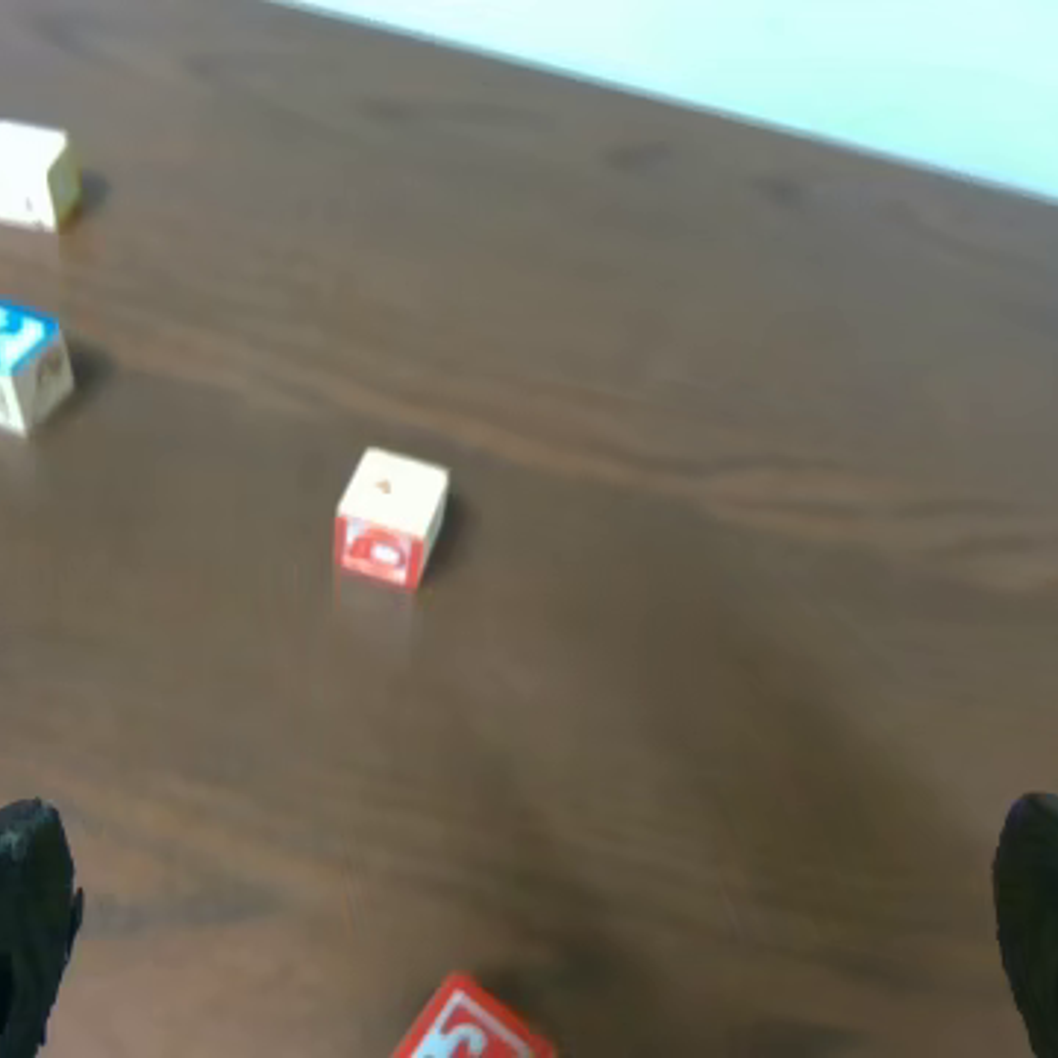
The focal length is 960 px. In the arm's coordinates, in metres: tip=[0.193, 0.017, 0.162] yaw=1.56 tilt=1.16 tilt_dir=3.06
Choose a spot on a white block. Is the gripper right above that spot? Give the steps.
White block: pixel (4, 348)
Going straight down, the gripper lands: below the image
Gap right in the image ≈ -0.157 m
Gap up in the image ≈ 0.217 m
Image right, in the arm's axes = (cos(yaw), sin(yaw)) = (cos(1.56), sin(1.56)) = (0.011, 1.000)
Image up, in the arm's axes = (-sin(yaw), cos(yaw)) = (-1.000, 0.011)
Move = gap right × image right + gap up × image up = -0.157 × (0.011, 1.000) + 0.217 × (-1.000, 0.011) = (-0.219, -0.155) m
Target = tip + move = (0.193, 0.017) + (-0.219, -0.155) = (-0.026, -0.138) m
Length of the move = √((-0.219)² + (-0.155)²) = 0.268 m
Lined up (within 0.02 m)? 0.268 ≥ 0.02, so no
